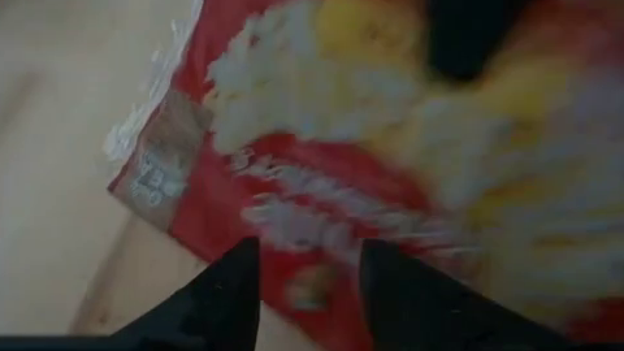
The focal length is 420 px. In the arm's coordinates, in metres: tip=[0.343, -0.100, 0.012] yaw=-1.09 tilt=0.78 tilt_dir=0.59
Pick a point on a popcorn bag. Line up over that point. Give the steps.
Popcorn bag: pixel (307, 147)
Going straight down, the gripper lands at: (317, 271)
Gap right in the picture ~ -0.002 m
Gap up in the picture ~ 0.036 m
Picture right, in the arm's axes = (cos(yaw), sin(yaw)) = (cos(-1.09), sin(-1.09)) = (0.462, -0.887)
Picture up, in the arm's axes = (-sin(yaw), cos(yaw)) = (0.887, 0.462)
Move = gap right * picture right + gap up * picture up = -0.002 * (0.462, -0.887) + 0.036 * (0.887, 0.462) = (0.031, 0.018) m
Target = tip + move = (0.343, -0.100) + (0.031, 0.018) = (0.374, -0.082) m
Distance to move = sqrt(0.031**2 + 0.018**2) = 0.036 m
Already lined up (within 0.02 m)? 0.036 >= 0.02, so no
